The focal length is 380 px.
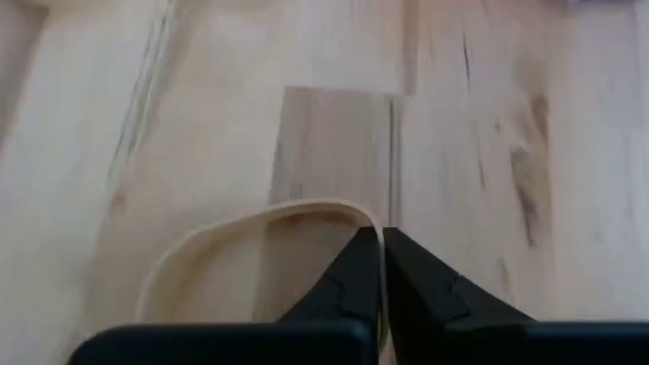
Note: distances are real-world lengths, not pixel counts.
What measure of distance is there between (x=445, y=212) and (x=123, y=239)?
9.8 cm

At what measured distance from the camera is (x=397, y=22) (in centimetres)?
13.3

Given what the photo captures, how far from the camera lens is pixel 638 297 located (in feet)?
0.342

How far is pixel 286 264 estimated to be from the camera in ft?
0.375

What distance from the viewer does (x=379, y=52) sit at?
130mm

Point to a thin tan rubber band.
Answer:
[219, 246]

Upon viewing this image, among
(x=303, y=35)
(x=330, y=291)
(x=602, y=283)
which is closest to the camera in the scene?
(x=330, y=291)

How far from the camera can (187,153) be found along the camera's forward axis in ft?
0.411

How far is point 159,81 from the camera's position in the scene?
13.3 cm

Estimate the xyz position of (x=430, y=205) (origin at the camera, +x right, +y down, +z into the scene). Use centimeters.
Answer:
(3.3, 0.7, 11.6)

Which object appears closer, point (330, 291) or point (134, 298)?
point (330, 291)

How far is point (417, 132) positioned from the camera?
122 millimetres

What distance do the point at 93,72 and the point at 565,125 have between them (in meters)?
0.161

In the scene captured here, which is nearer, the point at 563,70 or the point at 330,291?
the point at 330,291

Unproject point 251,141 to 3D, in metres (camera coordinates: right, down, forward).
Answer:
(-0.023, -0.013, 0.125)

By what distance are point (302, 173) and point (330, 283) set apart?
55mm

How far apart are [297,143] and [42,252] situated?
0.273 ft

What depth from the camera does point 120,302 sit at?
0.377ft
